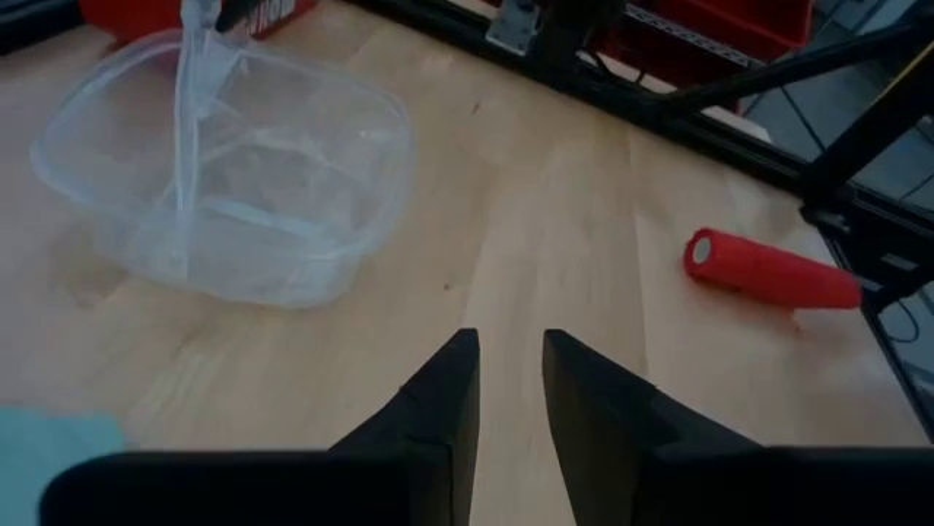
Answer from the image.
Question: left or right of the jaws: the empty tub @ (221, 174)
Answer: left

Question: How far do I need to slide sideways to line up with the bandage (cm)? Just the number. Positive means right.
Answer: 23.6

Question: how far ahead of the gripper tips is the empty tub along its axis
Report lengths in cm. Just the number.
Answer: 21.1

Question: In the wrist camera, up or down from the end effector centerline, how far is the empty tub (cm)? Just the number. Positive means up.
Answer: 0.8

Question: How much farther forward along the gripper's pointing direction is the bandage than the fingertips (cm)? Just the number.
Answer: 26.5

